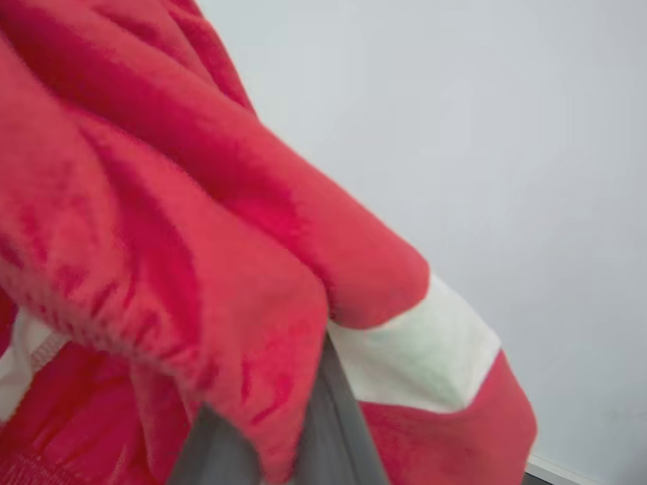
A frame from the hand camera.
the spot at pixel <563, 92> depth value: 40.9 centimeters.
the spot at pixel <397, 105> range from camera: 50.3 centimeters.
estimated depth of the spot at pixel <637, 150>: 39.5 centimeters.
less depth (the spot at pixel <622, 222> vs the spot at pixel <305, 45>): The spot at pixel <622, 222>.
viewer distance to the spot at pixel <517, 88>: 42.9 centimeters.
real distance the spot at pixel <305, 45> to the spot at pixel <414, 97>: 17.1 centimeters.
